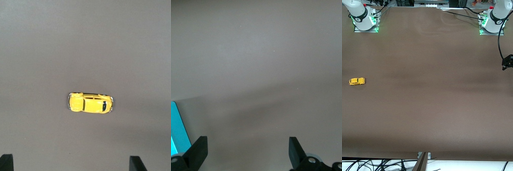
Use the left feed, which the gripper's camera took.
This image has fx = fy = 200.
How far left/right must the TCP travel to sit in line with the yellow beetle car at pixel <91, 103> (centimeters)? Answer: right: 2.6
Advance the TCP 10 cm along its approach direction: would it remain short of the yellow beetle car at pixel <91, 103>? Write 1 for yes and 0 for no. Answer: 1
